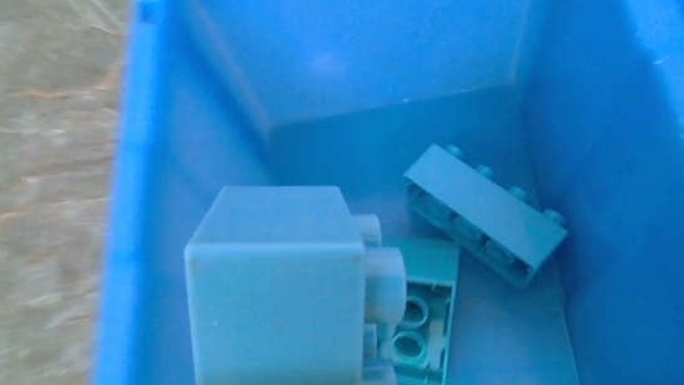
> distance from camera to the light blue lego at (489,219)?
Roughly 0.188 m from the viewpoint.
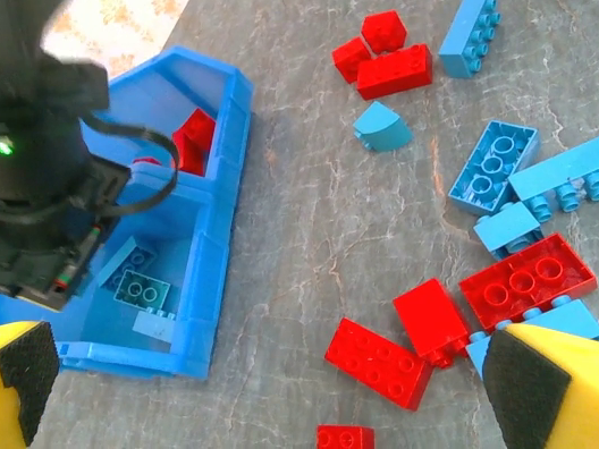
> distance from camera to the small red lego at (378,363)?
Roughly 0.283 m from the viewpoint.
